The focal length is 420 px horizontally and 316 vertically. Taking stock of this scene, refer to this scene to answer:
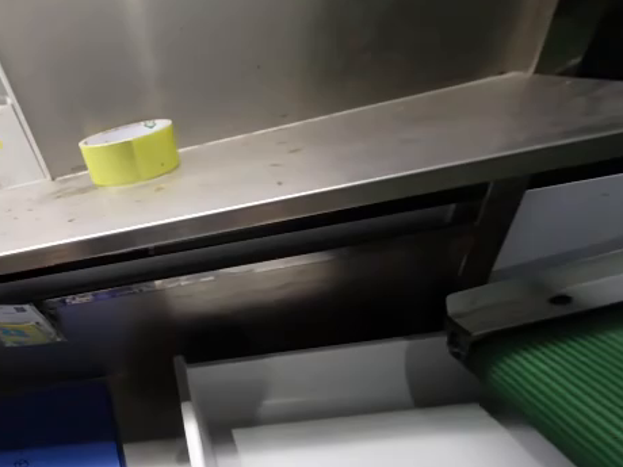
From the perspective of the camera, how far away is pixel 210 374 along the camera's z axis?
0.54 m

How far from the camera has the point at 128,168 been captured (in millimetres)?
371

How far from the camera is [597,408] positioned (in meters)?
0.42

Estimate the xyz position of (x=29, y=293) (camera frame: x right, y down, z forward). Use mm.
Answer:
(-343, 83, 478)

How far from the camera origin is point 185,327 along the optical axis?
0.63 meters

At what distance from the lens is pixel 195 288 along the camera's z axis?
1.967 feet

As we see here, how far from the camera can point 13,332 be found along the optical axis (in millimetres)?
468

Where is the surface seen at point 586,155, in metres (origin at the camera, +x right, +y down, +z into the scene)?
(0.142, -0.050, 0.369)

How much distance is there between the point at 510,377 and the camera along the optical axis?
46.4 centimetres

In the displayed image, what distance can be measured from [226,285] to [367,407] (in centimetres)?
27.5

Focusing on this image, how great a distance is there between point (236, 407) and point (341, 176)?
404 millimetres

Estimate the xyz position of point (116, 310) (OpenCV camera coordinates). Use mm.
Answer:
(-255, 131, 572)

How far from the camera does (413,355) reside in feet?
1.98

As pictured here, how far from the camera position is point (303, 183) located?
33.3 cm
